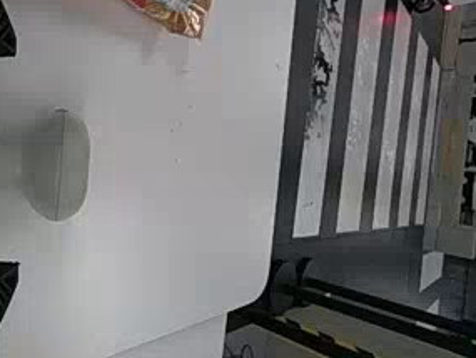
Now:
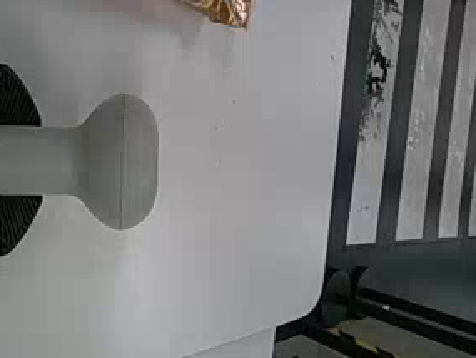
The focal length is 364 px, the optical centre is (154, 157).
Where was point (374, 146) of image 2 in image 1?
[318, 145]
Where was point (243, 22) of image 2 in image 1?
[197, 33]
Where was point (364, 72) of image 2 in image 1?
[310, 76]
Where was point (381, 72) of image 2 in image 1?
[324, 77]
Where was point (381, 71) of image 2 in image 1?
[324, 75]
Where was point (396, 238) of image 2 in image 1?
[337, 230]
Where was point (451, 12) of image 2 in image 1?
[384, 23]
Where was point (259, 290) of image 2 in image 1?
[212, 279]
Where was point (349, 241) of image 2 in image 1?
[295, 234]
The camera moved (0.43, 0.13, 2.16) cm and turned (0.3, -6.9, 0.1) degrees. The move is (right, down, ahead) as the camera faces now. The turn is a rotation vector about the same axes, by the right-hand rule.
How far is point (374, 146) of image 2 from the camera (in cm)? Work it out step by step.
Same point in image 1: (318, 145)
Lens distortion: small
Without the rotation = (318, 145) rotated by (-0.3, 6.9, -0.1) degrees = (374, 146)
Parallax in x = 374 − 374 = 0 px, too small to triangulate
Depth by eye ≈ 224.5 cm
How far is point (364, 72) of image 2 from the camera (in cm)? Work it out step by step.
Same point in image 1: (310, 76)
Lens distortion: small
Without the rotation = (310, 76) rotated by (-0.3, 6.9, -0.1) degrees = (365, 73)
Parallax in x = 365 − 364 = 1 px, too small to triangulate
Depth by eye ≈ 209.8 cm
